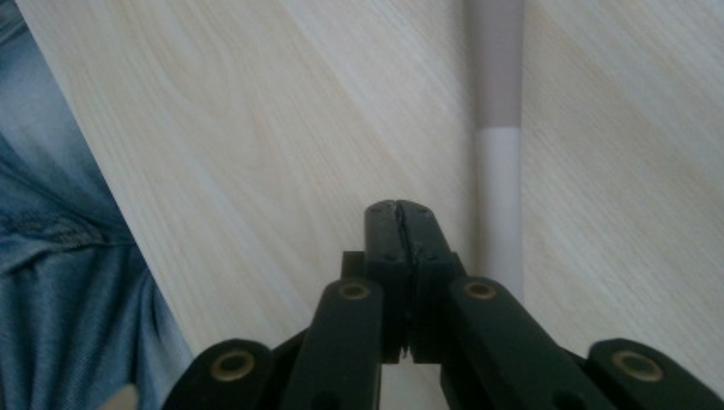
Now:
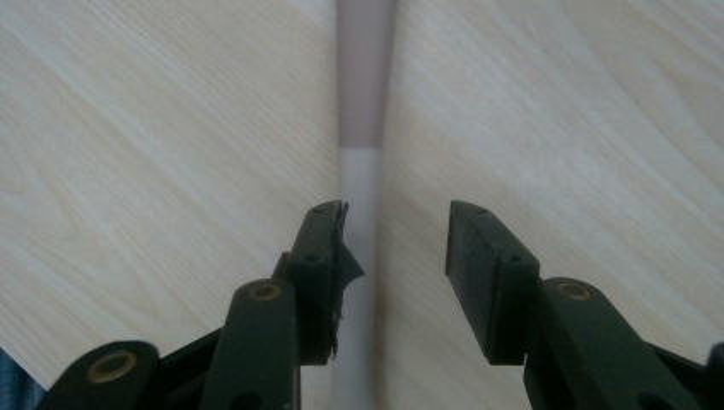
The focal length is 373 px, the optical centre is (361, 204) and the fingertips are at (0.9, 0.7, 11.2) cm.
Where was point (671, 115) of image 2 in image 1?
out of view
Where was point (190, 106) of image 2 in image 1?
[412, 69]
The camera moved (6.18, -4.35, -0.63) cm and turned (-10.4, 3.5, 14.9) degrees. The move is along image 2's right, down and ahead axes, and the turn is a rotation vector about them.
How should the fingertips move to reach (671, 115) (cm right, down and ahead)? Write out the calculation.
Same point in image 1: out of view, so can't triangulate
Depth by eye ≈ 12.4 cm
Right of the camera ≈ 10.5 cm
Down from the camera ≈ -3.0 cm
Offset = (right, down, depth) - fingertips = (10.5, -3.0, 12.4) - (0.9, 0.7, 11.2) = (9.6, -3.7, 1.2) cm
Between the fingers? no
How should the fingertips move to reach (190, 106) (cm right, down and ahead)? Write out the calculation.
Same point in image 1: (412, 69)
Lens distortion: small
With the camera's turn undone = (412, 69) rotated by (10.4, -3.5, -14.9) degrees = (344, -19)
Disparity in x = 344 - 190 = 154 px
Pixels from centre = 344 - 361 = -17 px
Depth = (focal length × move right - pixels from centre × move ahead) / disparity = (373 × 6.18 - (-17) × (-0.63)) / 154 = (2305.14 - 10.71) / 154 = 2294.43 / 154 = 14.9 cm
Right of the camera = (x - centre x) × depth / focal length = (190 - 361) × 14.9 / 373 = -6.8 cm
Down from the camera = (y - centre y) × depth / focal length = (106 - 204) × 14.9 / 373 = -3.9 cm
Offset = (right, down, depth) - fingertips = (-6.8, -3.9, 14.9) - (0.9, 0.7, 11.2) = (-7.7, -4.6, 3.7) cm
Between the fingers? no
